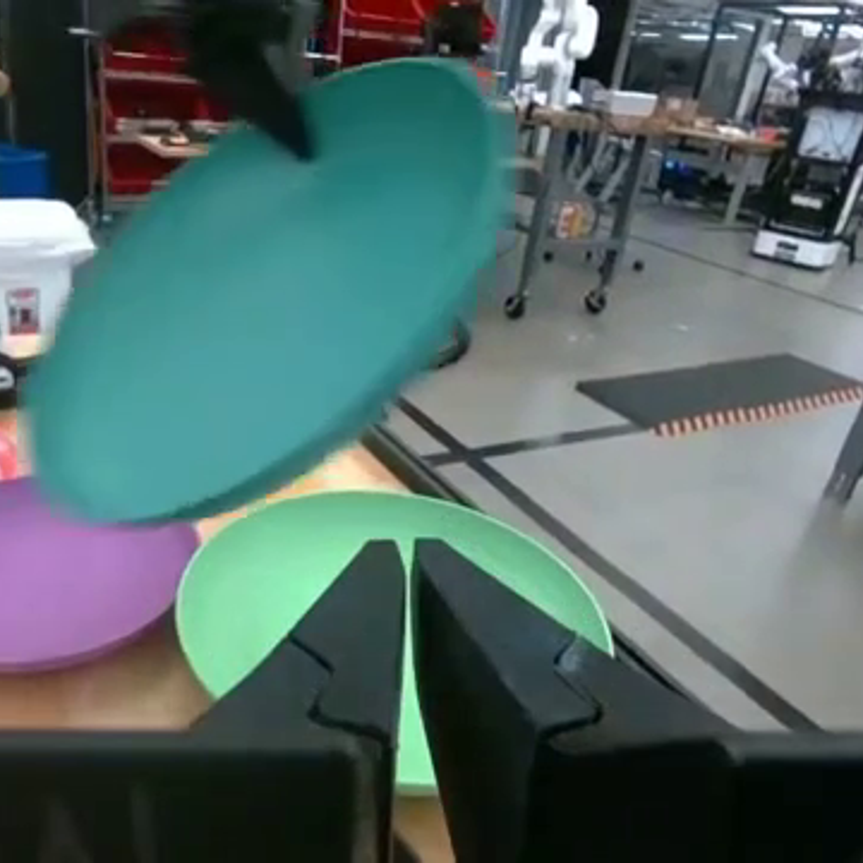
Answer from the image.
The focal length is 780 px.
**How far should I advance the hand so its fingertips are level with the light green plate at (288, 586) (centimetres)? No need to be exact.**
32 centimetres

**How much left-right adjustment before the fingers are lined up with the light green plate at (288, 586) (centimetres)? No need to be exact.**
3 centimetres to the left

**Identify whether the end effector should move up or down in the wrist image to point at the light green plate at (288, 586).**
Down

